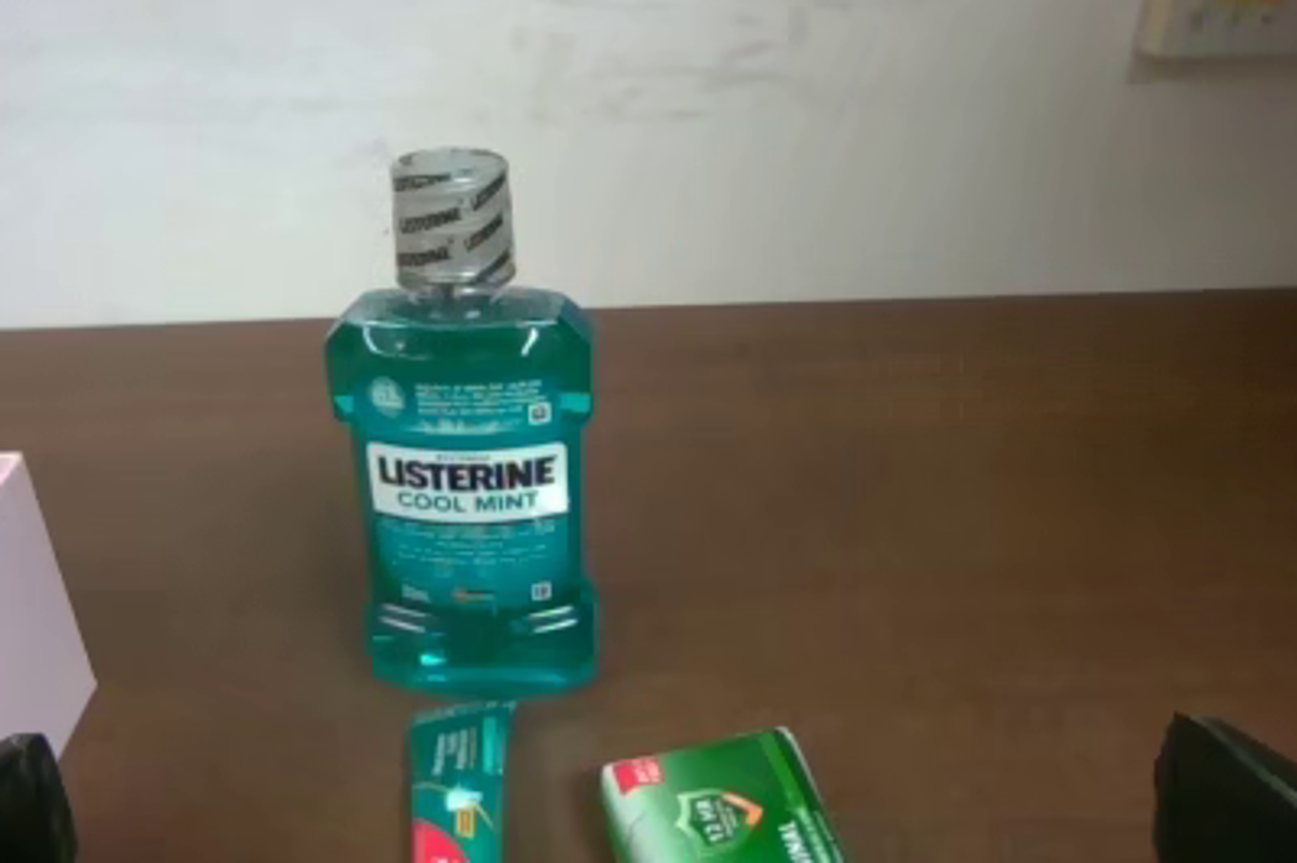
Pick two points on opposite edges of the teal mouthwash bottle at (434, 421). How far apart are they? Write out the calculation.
True size ≈ 7.2 cm
Opposite edges: (349, 423), (589, 420)
Apparent size = sqrt((589 - 349)^2 + (423 - 420)^2) = 240 px
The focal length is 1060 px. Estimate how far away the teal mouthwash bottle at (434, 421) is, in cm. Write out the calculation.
Distance from the camera = focal length * true size / apparent size = 1060 * 7.2 / 240 = 31.8 cm
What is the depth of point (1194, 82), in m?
0.585
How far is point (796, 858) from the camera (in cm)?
26.3
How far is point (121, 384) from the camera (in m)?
0.561
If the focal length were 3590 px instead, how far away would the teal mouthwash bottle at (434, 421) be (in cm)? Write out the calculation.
Distance from the camera = focal length * true size / apparent size = 3590 * 7.2 / 240 = 107.7 cm
